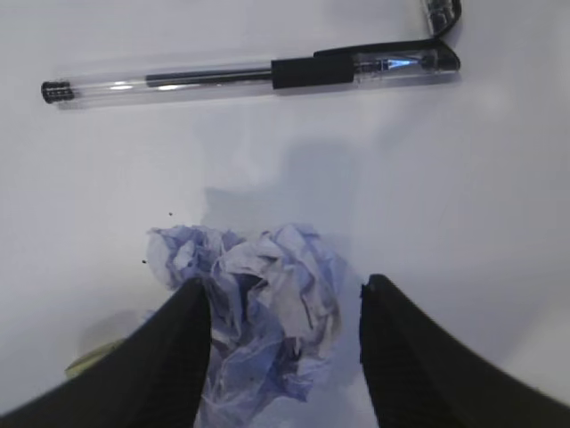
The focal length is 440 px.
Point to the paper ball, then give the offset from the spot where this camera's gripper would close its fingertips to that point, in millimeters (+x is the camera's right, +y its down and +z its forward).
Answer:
[258, 312], offset (-8, 11, 17)

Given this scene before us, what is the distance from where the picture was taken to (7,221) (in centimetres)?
17.2

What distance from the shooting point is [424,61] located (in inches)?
6.29

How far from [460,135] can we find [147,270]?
133 mm

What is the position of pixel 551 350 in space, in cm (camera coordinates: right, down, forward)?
(10.6, 6.1, 17.6)

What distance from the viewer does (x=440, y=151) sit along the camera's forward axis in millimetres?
170

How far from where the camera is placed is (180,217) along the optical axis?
172 millimetres

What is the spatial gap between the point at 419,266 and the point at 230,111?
0.315 ft

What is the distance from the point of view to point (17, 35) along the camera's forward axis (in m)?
0.17

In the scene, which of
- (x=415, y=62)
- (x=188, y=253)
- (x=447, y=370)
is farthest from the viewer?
(x=415, y=62)

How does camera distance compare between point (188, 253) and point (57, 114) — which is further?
point (57, 114)

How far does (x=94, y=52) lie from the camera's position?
16.7 cm

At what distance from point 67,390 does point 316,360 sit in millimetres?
87

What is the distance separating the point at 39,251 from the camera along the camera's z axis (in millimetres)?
173

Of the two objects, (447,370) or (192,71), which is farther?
(192,71)

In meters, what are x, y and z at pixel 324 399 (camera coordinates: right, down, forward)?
(0.015, 0.082, 0.178)

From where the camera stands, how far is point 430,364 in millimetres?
76
